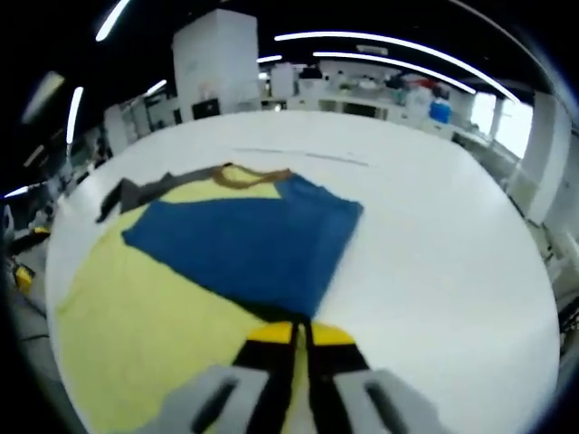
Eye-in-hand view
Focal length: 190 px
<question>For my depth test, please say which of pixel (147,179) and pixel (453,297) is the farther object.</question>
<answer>pixel (147,179)</answer>
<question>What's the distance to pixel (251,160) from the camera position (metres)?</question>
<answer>around 0.32 meters</answer>
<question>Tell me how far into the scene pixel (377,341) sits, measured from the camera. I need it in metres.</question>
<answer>around 0.10 meters</answer>
